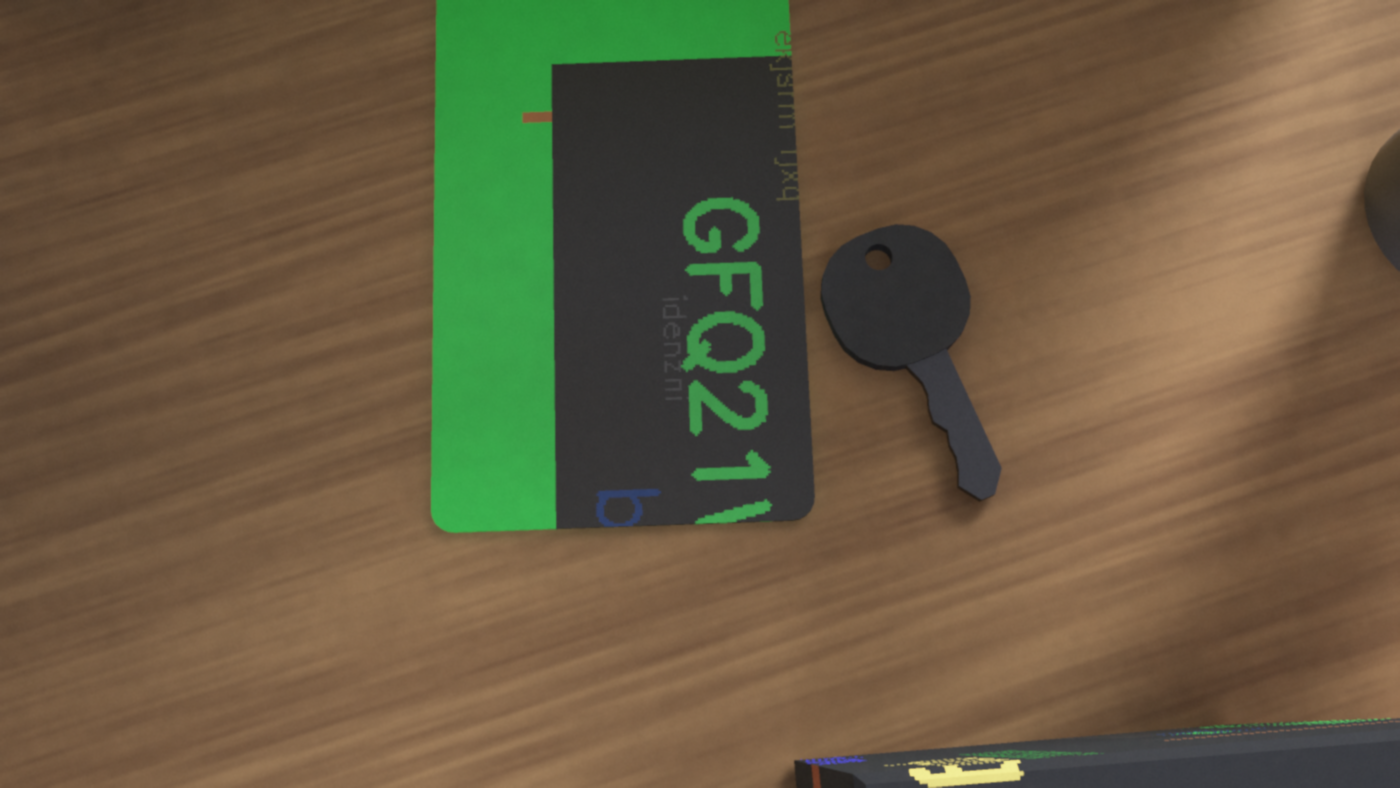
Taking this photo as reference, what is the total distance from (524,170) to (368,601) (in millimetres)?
67

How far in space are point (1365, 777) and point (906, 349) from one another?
0.106 m

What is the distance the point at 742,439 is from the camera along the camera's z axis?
0.204 metres

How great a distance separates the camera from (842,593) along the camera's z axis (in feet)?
0.654

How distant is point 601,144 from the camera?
0.215m

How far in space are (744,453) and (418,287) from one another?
0.177 feet

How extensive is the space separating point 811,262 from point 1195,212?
0.188 ft

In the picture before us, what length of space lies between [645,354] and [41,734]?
0.098 metres

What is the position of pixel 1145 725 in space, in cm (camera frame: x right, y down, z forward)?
(6.0, 4.5, 19.5)

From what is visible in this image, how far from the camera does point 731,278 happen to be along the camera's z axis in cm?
20.9

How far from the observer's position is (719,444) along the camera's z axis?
0.668 ft

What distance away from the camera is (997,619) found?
198 mm

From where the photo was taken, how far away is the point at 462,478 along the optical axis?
0.666 ft

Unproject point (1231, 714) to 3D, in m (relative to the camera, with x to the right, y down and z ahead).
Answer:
(0.072, 0.043, 0.195)

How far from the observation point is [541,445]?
204mm

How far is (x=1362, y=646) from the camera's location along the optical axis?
0.645 feet

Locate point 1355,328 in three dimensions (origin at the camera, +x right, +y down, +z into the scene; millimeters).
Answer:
(95, -9, 207)

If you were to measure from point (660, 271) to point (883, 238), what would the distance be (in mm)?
33
